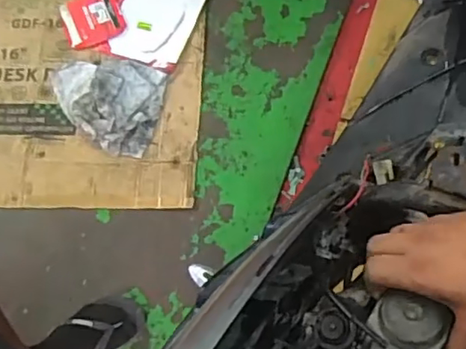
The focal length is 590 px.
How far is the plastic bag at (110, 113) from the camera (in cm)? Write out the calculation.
Edges: (51, 81), (169, 81)
Real span ~ 24.2 cm
Span in pixels = 169 - 51 = 118 px
Depth = focal length * real span / span in pixels = 590 * 24.2 / 118 = 121.0 cm
